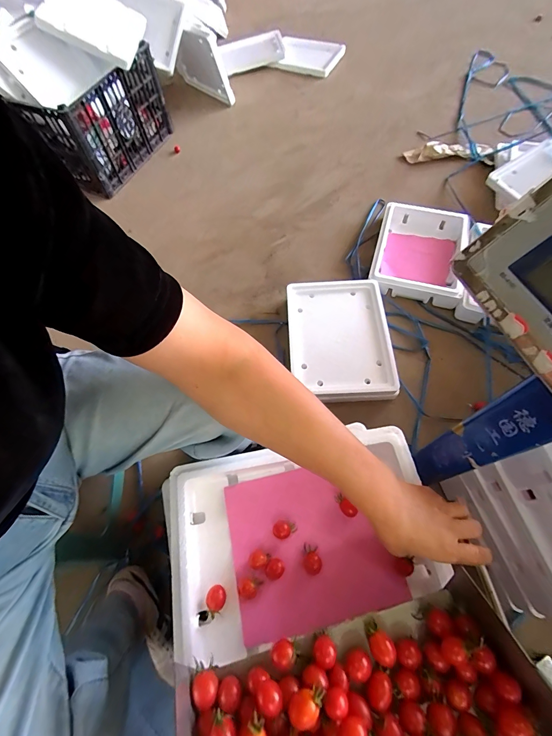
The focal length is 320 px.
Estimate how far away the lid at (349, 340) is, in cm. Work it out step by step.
Edges: (340, 281), (340, 402)
True span ≈ 33.0 cm
Span in the image = 402 - 281 = 121 px
Depth = focal length · true span / span in the image = 320 · 33.0 / 121 = 87.3 cm
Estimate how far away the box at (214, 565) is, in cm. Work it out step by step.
Edges: (175, 662), (451, 566)
True span ≈ 40.3 cm
Span in the image = √((451 - 175)² + (662 - 566)²) = 292 px
Depth = focal length · true span / span in the image = 320 · 40.3 / 292 = 44.2 cm
